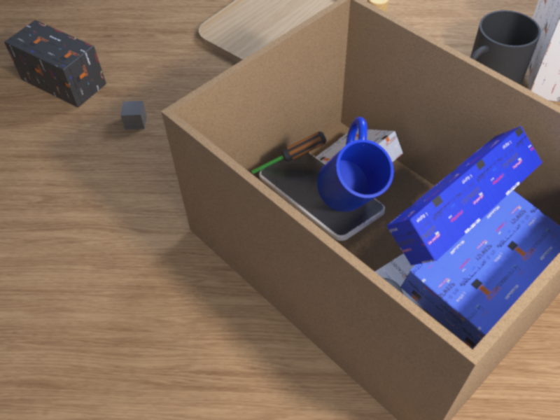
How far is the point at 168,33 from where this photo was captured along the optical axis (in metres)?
1.087

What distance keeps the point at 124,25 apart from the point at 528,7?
28.82 inches

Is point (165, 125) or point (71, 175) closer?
point (165, 125)

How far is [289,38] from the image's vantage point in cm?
72.3

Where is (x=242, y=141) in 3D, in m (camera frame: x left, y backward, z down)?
(0.048, -0.779, -0.087)

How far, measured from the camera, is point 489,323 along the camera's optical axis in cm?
57.4

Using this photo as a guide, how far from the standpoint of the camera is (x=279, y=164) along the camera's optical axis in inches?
31.31

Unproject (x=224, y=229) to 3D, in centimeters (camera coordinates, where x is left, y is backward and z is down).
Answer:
(6.6, -72.2, 2.3)

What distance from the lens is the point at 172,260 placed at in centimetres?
79.9

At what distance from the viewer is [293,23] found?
1.090 meters

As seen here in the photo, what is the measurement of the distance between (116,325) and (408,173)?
44.8 cm

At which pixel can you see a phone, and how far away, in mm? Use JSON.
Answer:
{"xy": [309, 199], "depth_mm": 744}

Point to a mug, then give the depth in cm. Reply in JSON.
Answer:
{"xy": [508, 34], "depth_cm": 99.0}

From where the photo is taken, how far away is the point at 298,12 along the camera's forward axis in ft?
3.637

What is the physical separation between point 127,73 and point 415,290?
650 millimetres

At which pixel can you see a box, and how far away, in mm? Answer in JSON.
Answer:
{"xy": [486, 269], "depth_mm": 607}

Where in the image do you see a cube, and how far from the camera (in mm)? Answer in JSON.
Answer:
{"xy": [134, 115], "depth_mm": 920}

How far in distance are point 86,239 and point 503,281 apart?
0.530 meters

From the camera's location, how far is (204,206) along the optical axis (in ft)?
2.393

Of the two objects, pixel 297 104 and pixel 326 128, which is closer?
pixel 297 104

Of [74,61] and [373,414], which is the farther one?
[74,61]
